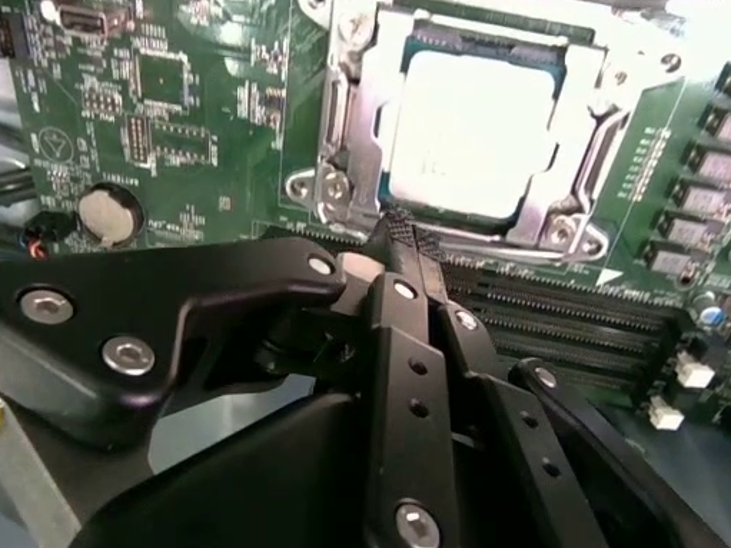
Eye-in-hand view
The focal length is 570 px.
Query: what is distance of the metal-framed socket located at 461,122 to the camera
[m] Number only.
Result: 0.157
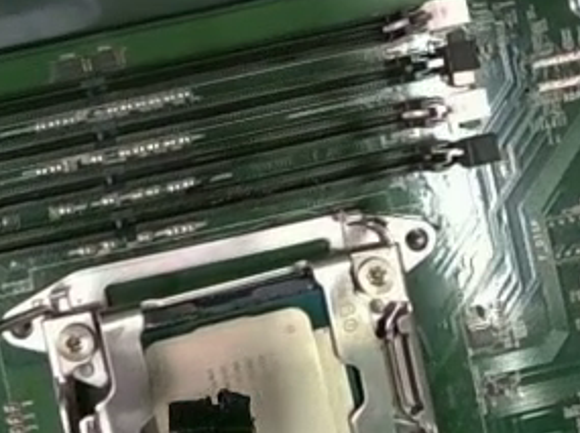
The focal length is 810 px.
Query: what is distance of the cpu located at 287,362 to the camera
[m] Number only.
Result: 0.187
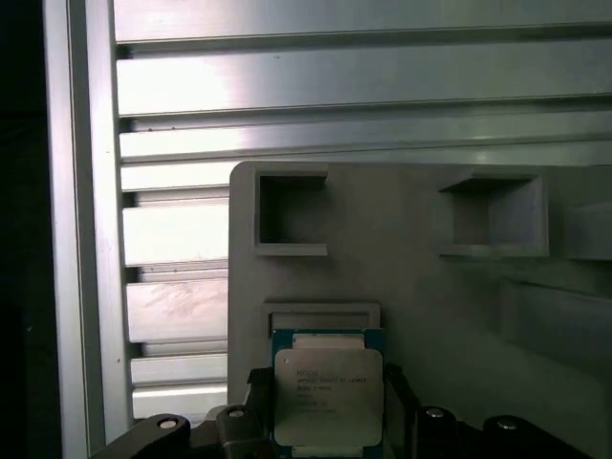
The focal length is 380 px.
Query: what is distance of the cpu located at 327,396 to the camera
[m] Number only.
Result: 0.146
